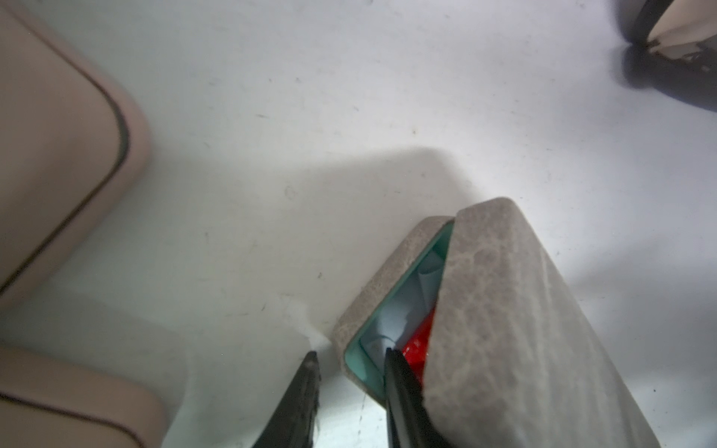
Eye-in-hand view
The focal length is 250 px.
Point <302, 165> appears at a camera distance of 0.09 m.
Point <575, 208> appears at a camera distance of 0.13 m.
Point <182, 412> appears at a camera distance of 0.08 m.
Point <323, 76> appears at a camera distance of 0.09 m.
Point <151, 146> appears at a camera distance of 0.07 m.
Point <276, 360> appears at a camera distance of 0.09 m.
